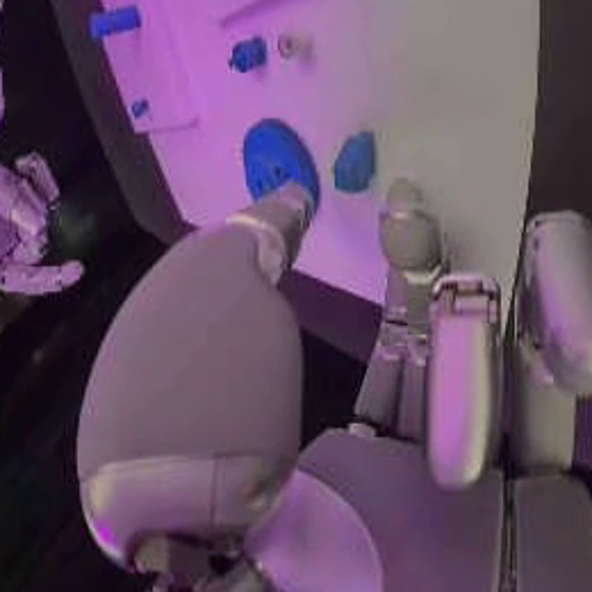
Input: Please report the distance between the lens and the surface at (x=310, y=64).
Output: 137 millimeters
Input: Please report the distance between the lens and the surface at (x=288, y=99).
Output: 161 millimeters
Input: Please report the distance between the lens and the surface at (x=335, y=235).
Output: 201 millimeters
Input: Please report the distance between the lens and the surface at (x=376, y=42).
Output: 108 millimeters
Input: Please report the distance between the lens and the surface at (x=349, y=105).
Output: 137 millimeters
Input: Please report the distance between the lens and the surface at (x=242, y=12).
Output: 144 millimeters
